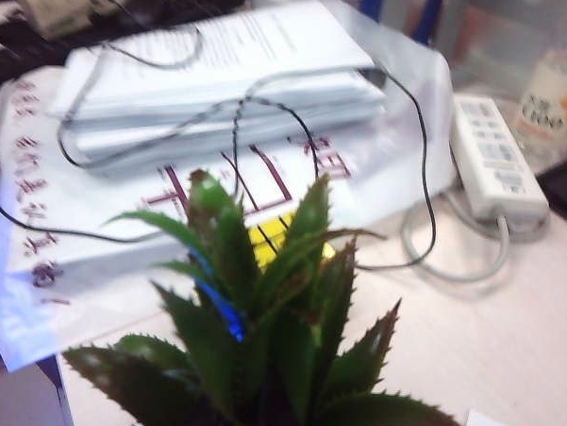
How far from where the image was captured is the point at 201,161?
1.392 feet

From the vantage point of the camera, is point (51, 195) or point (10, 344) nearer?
point (10, 344)

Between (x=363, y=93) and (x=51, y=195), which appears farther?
(x=363, y=93)

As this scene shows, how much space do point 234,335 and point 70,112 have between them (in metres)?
0.377

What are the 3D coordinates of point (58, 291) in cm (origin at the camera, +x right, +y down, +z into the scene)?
(-17.7, 6.2, 34.3)

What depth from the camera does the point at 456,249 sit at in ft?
1.272

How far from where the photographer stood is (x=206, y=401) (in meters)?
0.084

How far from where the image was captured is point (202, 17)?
64.3cm

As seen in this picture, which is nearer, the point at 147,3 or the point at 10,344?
the point at 10,344

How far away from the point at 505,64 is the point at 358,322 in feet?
1.446

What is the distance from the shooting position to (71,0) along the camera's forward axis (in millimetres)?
609

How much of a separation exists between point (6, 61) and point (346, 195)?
1.651 ft

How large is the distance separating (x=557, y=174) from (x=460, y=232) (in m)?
0.152

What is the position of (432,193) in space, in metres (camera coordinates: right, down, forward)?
(0.139, -0.019, 0.400)

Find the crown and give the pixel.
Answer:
[264,341]

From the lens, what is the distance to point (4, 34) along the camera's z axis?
65.2 centimetres

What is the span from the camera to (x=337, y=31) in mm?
523

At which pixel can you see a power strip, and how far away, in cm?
(498,162), 40.9 cm

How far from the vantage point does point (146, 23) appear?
0.594 m
